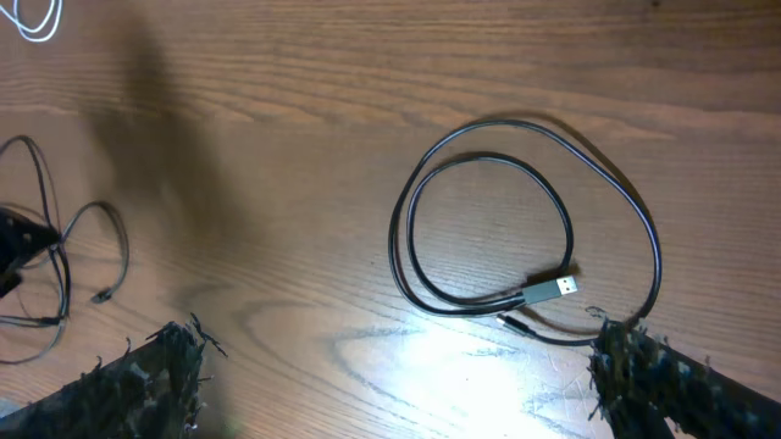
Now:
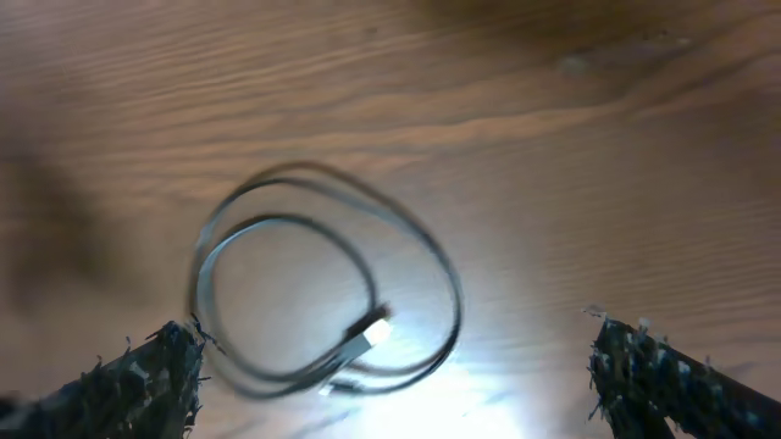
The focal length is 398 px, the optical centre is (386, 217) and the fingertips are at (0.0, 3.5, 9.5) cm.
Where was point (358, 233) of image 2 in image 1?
[573, 192]
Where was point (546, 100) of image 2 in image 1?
out of view
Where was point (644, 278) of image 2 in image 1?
out of view
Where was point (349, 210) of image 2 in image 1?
[577, 168]
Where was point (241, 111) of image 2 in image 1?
[497, 54]
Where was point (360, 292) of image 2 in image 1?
[555, 245]
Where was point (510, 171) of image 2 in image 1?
[763, 171]
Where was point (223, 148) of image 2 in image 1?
[469, 83]
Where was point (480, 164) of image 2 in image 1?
[731, 156]
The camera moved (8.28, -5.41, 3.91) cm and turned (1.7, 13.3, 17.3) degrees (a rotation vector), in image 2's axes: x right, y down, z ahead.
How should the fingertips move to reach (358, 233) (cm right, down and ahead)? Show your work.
In image 1: (573, 192)
Lens distortion: small
Without the rotation = (573, 192) rotated by (-1.7, -13.3, -17.3) degrees = (458, 168)
Parallax in x = 458 - 358 = 100 px
Pixels from centre = 458 - 386 = 72 px
Depth = (focal length * move right - pixels from centre * move ahead) / parallax = (398 * 8.28 - 72 * 3.91) / 100 = (3295.44 - 281.52) / 100 = 3013.92 / 100 = 30.1 cm
Right of the camera = (x - centre x) * depth / focal length = (358 - 386) * 30.1 / 398 = -2.1 cm
Down from the camera = (y - centre y) * depth / focal length = (233 - 217) * 30.1 / 398 = 1.2 cm
Offset = (right, down, depth) - fingertips = (-2.1, 1.2, 30.1) - (0.0, 3.5, 9.5) = (-2.1, -2.3, 20.6) cm
Between the fingers? no
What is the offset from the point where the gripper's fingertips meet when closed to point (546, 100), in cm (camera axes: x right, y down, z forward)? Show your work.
In image 1: out of view, so can't triangulate
Estimated depth ~ 27.1 cm
Right of the camera = (x - centre x) * depth / focal length = (546 - 386) * 27.1 / 398 = 10.9 cm
Down from the camera = (y - centre y) * depth / focal length = (100 - 217) * 27.1 / 398 = -8.0 cm
Offset = (right, down, depth) - fingertips = (10.9, -8.0, 27.1) - (0.0, 3.5, 9.5) = (10.9, -11.5, 17.6) cm
Between the fingers? no
